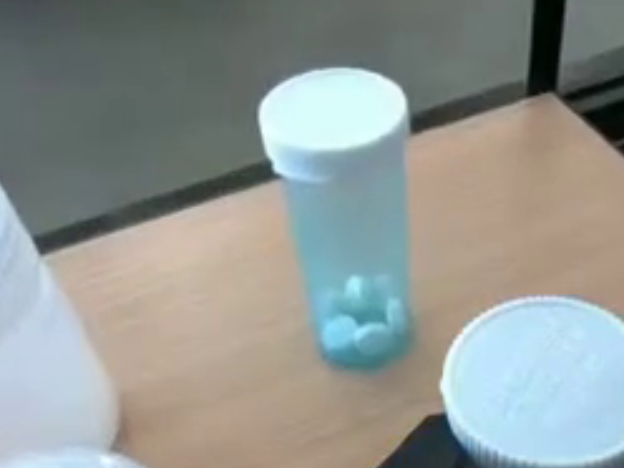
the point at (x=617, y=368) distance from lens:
8.9 cm
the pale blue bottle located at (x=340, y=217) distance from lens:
15.5 cm
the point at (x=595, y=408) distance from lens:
8.6 cm
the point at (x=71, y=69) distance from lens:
211.8 cm
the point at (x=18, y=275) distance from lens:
14.7 cm
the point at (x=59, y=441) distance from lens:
16.5 cm
